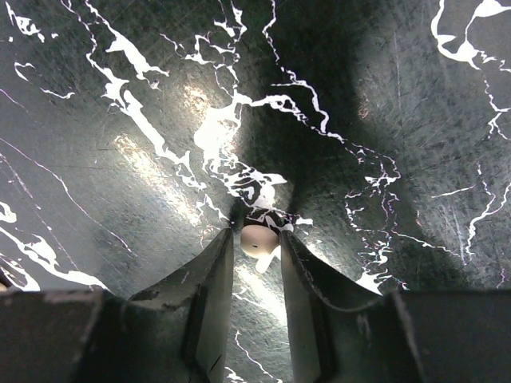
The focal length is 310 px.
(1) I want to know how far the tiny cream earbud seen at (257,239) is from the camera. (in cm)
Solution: Around 15.0 centimeters.
